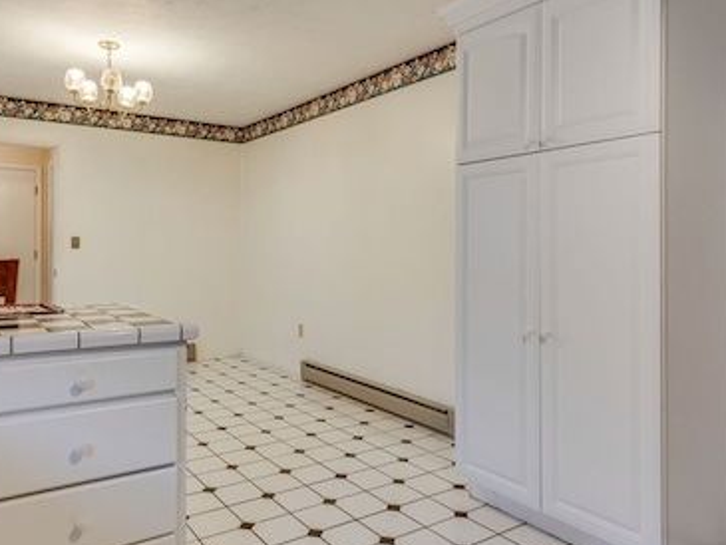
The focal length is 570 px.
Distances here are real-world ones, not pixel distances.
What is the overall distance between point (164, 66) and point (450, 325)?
2487 millimetres

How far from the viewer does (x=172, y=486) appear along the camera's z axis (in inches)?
67.0

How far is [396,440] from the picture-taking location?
342cm

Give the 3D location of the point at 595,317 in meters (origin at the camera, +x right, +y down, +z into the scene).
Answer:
(0.82, 0.15, 2.13)

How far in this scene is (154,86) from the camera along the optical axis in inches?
161

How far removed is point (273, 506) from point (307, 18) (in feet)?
7.84

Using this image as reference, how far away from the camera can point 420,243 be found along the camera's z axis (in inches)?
146

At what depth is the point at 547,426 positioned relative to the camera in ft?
7.50

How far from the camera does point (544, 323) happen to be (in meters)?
2.28

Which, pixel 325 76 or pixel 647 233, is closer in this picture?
pixel 647 233

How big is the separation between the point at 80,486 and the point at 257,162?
4159 mm

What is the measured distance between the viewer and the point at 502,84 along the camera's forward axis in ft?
7.86

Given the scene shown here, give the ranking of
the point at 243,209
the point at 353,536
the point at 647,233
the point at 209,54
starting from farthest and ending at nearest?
the point at 243,209, the point at 209,54, the point at 353,536, the point at 647,233

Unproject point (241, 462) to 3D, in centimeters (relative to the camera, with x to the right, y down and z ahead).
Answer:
(-64, 99, 299)

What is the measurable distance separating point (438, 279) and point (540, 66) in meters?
1.60

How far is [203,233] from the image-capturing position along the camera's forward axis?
17.7ft

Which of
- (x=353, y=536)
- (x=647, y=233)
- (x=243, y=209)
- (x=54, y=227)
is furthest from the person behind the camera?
(x=243, y=209)

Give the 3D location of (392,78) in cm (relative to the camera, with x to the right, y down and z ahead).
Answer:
(19, -131, 381)

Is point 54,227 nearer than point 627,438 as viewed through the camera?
No

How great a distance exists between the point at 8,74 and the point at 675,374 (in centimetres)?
424

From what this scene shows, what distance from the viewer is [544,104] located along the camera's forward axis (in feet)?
7.36

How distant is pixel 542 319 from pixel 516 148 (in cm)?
69
